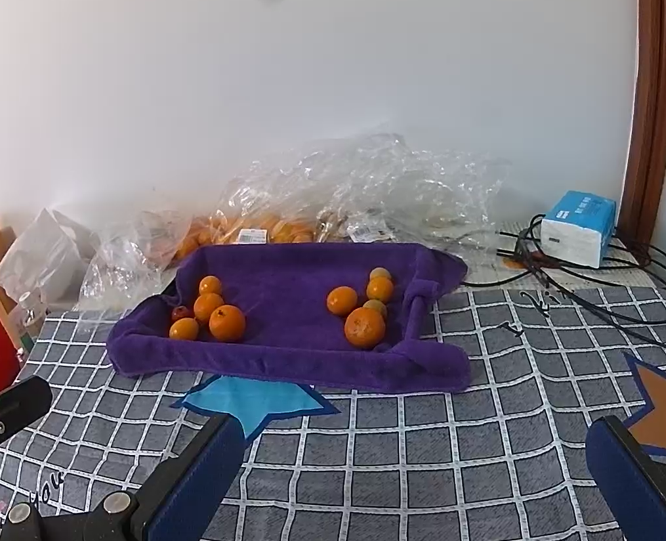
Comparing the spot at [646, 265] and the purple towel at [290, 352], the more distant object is the spot at [646, 265].
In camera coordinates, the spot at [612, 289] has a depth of 42.0 cm.
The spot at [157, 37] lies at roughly 57.4 cm from the camera.
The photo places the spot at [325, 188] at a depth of 62.0 cm.
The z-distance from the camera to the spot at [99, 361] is 45.7 cm.
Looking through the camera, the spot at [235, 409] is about 36.7 cm away.
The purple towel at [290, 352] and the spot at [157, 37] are 59.2 cm apart.
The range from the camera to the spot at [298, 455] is 31.2 cm.
